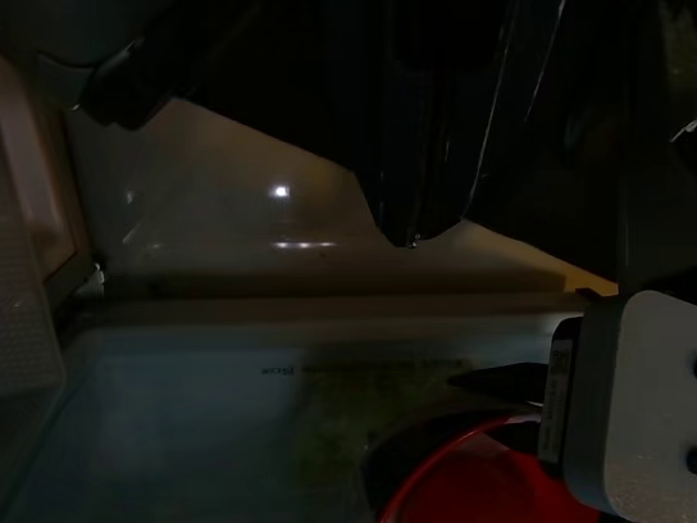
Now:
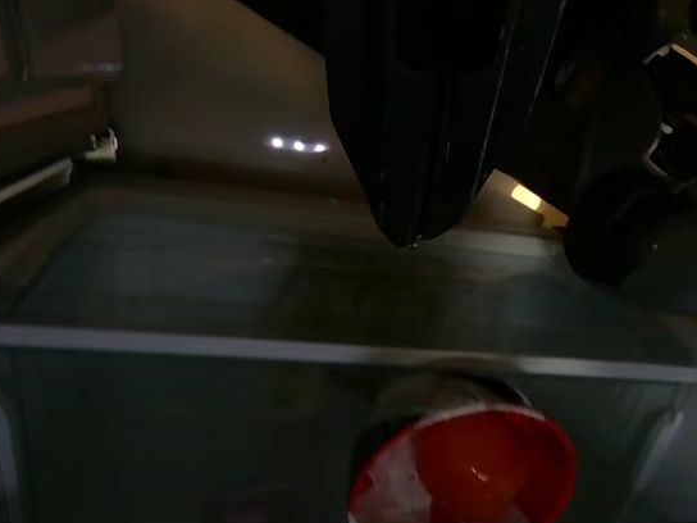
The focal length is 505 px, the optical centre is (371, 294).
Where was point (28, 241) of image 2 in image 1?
[8, 442]
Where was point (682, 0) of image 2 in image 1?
out of view
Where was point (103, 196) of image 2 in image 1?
[93, 339]
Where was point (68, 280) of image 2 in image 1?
[55, 479]
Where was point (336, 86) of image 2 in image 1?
on the gripper
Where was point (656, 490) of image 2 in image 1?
out of view
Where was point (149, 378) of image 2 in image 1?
out of view
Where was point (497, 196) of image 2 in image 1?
[514, 265]
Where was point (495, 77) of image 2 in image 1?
on the gripper
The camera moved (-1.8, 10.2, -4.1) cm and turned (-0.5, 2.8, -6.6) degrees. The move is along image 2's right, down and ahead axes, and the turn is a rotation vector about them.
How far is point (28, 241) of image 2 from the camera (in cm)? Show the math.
Same point in image 1: (8, 442)
Lens distortion: too large to triangulate
Depth by eye ~ 35.3 cm
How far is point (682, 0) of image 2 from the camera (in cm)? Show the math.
Same point in image 1: out of view, so can't triangulate
Depth by eye ~ 44.5 cm
